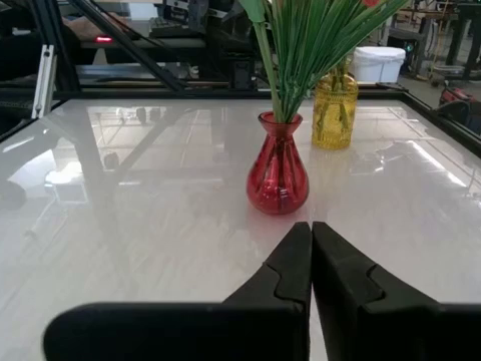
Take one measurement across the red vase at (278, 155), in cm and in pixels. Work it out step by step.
Real size ≈ 9.5 cm
Edges: (278, 122), (278, 215)
Apparent size = 215 − 122 = 93 px
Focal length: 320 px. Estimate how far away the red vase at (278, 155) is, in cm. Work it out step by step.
Distance from the camera = focal length × real size / apparent size = 320 × 9.5 / 93 = 32.7 cm
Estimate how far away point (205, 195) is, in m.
0.373
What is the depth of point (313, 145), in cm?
51.3
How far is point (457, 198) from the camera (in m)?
0.392
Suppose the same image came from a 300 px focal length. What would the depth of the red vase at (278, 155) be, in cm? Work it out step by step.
Distance from the camera = focal length × real size / apparent size = 300 × 9.5 / 93 = 30.6 cm
